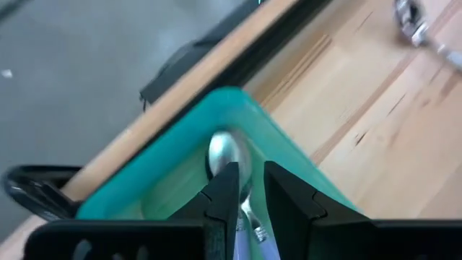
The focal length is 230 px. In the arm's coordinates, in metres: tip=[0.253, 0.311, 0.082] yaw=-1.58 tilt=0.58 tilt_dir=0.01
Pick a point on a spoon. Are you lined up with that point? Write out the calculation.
Spoon: pixel (413, 29)
Where the gripper would land: (247, 178)
Gap right in the picture ≈ 0.158 m
Gap up in the picture ≈ 0.136 m
Picture right, in the arm's axes = (cos(yaw), sin(yaw)) = (cos(-1.58), sin(-1.58)) = (-0.009, -1.000)
Picture up, in the arm's axes = (-sin(yaw), cos(yaw)) = (1.000, -0.009)
Move = gap right * picture right + gap up * picture up = 0.158 * (-0.009, -1.000) + 0.136 * (1.000, -0.009) = (0.135, -0.159) m
New position = tip + move = (0.253, 0.311) + (0.135, -0.159) = (0.388, 0.152) m
Distance to move = sqrt(0.135^2 + (-0.159)^2) = 0.209 m
Lined up (within 0.02 m)? 0.209 >= 0.02, so no
